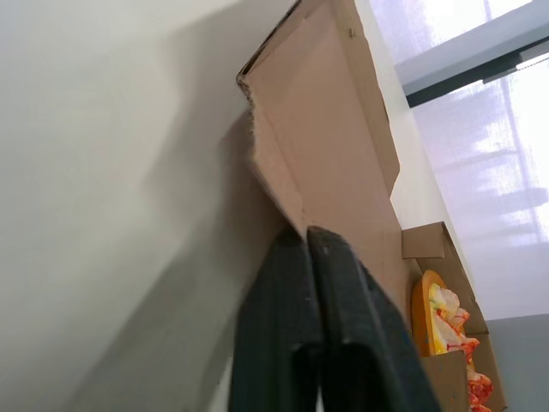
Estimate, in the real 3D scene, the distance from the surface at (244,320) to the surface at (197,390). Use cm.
3 cm

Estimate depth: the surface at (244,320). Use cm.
6 cm

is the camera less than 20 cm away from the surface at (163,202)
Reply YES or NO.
YES

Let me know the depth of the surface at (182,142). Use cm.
9 cm

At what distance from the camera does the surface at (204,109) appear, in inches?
4 in

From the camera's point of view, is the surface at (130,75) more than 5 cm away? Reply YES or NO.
YES

